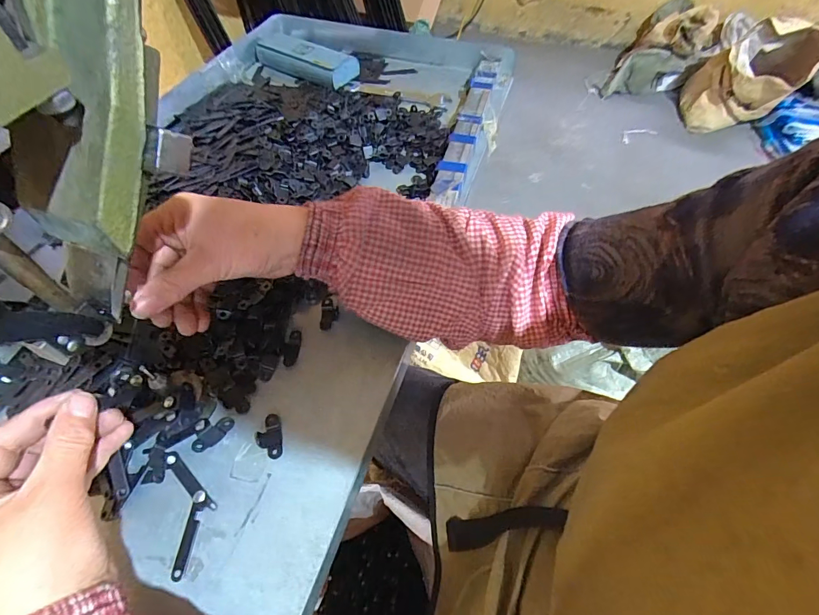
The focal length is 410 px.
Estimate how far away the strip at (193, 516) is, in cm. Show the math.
Opposite edges: (172, 451), (178, 582)
Physical size: about 9.0 cm
Size in pixels = sqrt((178 - 172)^2 + (582 - 451)^2) = 131 px
Depth = focal length * physical size / size in pixels = 410 * 9.0 / 131 = 28.2 cm
